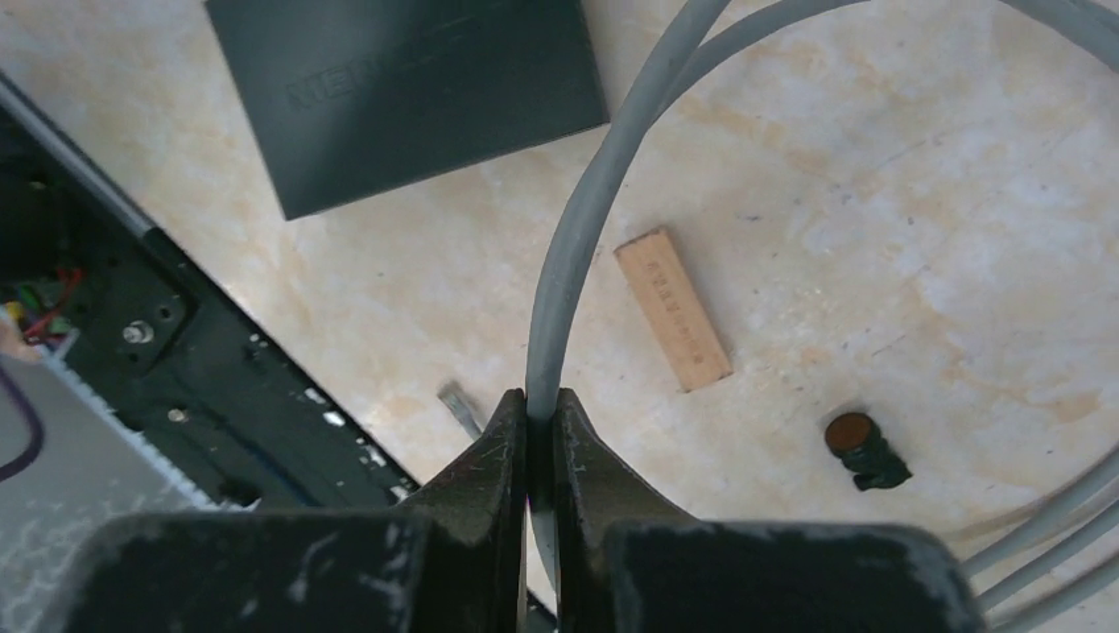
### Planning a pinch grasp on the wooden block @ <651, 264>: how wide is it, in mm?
24 millimeters

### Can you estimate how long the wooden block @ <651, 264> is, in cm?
7.5 centimeters

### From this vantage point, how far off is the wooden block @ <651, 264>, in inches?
10.0 inches

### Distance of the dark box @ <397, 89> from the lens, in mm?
243 millimeters

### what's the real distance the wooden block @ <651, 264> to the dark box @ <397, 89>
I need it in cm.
13.3 centimeters

